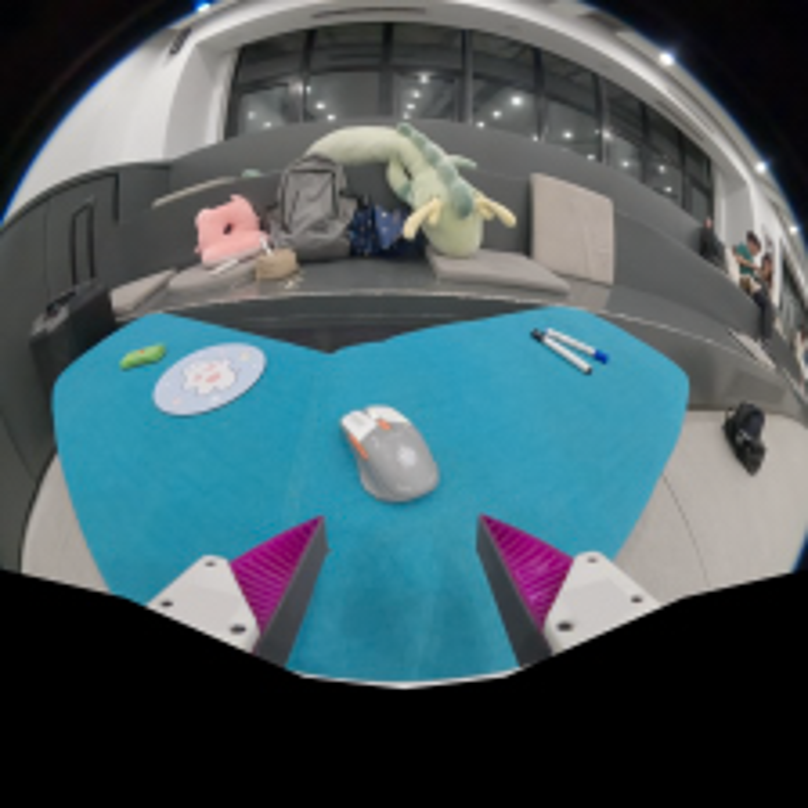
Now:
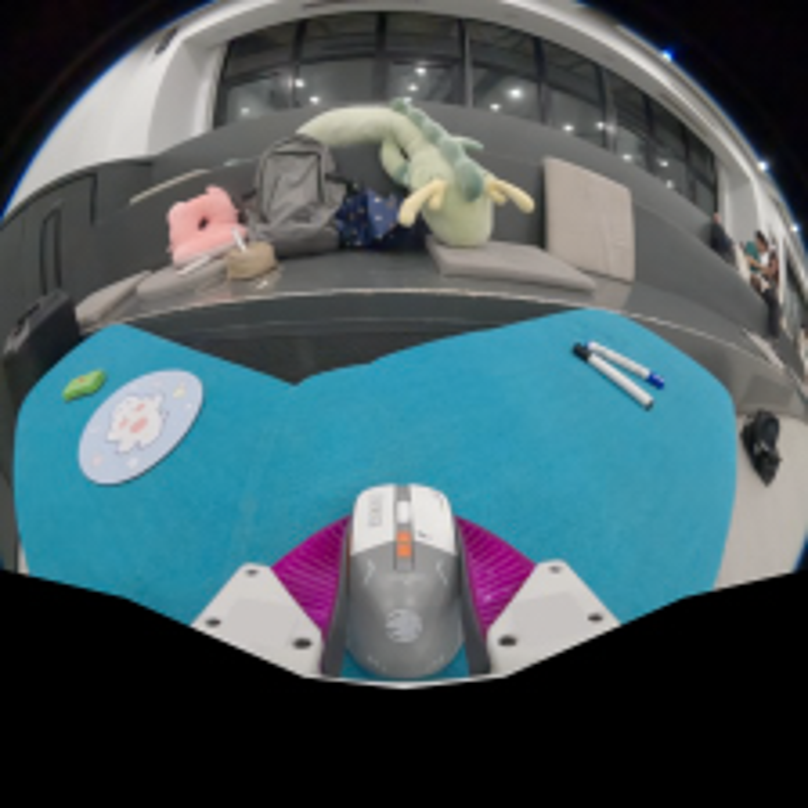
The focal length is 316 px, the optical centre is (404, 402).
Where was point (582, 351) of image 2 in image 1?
[538, 334]
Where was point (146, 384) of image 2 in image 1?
[210, 353]
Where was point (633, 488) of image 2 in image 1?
[561, 417]
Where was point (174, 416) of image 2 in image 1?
[245, 371]
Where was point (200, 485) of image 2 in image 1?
[274, 407]
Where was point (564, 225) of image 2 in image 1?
[548, 235]
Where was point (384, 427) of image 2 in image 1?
[394, 375]
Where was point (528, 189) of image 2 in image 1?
[512, 206]
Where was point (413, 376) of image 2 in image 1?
[412, 349]
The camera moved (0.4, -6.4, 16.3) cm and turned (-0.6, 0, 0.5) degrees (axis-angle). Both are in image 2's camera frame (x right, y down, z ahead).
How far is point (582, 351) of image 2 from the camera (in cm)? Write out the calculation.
Match in image 1: (538, 334)
Lens distortion: too large to triangulate
Depth: about 39.3 cm
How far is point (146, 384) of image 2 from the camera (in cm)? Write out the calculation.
Match in image 1: (210, 353)
Lens distortion: too large to triangulate
Depth: about 31.6 cm
